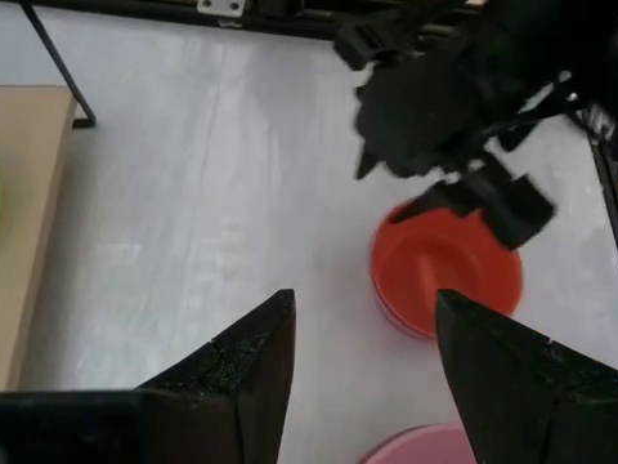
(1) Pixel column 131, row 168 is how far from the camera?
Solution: 40 centimetres.
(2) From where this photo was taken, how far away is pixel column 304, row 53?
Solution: 49 centimetres.
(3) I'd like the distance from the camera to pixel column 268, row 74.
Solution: 47 centimetres.
